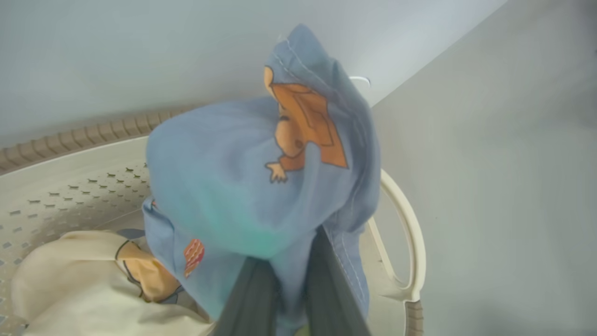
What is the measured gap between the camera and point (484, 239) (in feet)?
1.244

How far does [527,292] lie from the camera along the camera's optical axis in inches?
14.52

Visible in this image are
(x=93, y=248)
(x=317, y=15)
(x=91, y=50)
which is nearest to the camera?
(x=91, y=50)

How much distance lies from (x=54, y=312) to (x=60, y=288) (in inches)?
0.51

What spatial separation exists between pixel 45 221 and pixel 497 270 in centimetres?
56.9

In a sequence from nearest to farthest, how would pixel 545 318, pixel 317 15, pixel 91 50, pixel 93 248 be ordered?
pixel 91 50 < pixel 317 15 < pixel 93 248 < pixel 545 318

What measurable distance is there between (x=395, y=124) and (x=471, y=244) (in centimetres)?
23.0

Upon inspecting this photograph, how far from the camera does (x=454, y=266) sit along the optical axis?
1.129 feet

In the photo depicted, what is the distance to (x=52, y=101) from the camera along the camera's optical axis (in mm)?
100

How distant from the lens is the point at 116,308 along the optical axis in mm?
143

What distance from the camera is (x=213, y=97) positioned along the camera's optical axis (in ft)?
0.513

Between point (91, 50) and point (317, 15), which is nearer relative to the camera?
point (91, 50)

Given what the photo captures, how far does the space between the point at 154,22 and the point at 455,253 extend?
0.446m

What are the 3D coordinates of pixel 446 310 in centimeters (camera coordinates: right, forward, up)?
(21.3, 31.8, -21.1)

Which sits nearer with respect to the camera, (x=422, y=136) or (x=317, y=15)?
(x=317, y=15)

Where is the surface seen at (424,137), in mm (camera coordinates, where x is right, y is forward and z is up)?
(223, 402, 42)

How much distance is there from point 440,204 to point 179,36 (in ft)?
1.349

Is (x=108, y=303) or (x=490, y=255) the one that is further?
(x=490, y=255)

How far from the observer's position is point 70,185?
140mm

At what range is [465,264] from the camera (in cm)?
35.2

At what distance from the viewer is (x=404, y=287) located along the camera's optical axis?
151 millimetres

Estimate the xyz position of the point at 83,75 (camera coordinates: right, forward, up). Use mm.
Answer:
(-91, 95, 37)
